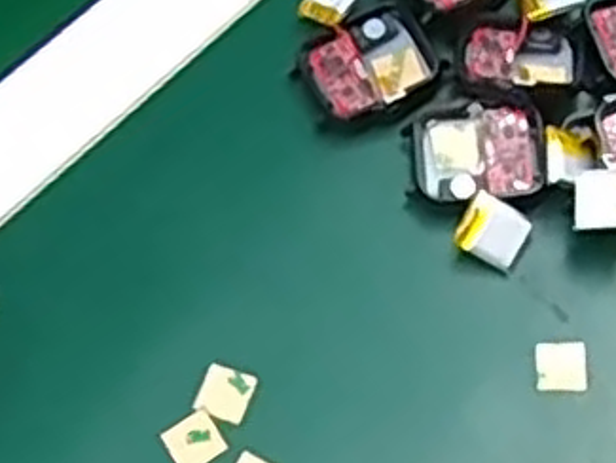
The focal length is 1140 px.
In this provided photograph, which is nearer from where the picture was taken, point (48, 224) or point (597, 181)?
point (597, 181)

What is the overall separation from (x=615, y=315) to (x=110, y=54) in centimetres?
20.7

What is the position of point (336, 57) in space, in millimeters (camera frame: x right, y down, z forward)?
(10, -59, 391)

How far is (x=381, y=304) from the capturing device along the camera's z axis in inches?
14.18

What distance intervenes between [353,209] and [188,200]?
0.055m

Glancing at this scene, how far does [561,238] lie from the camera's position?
14.12 inches

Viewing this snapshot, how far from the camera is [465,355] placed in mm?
351

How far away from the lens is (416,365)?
13.85 inches

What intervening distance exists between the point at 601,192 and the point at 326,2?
11.7cm

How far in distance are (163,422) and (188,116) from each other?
0.106 metres

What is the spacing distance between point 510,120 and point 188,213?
110 mm

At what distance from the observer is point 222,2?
1.378 ft

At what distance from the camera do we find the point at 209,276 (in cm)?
37.4

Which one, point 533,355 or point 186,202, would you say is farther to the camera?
point 186,202

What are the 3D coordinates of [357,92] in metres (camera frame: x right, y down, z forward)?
(0.017, -0.046, 0.384)

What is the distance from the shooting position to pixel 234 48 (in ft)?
1.325

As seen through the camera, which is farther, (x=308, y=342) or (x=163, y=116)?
(x=163, y=116)

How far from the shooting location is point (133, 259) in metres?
0.381

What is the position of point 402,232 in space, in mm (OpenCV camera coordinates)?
(31, 0, 367)

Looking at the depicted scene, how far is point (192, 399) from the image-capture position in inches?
14.06
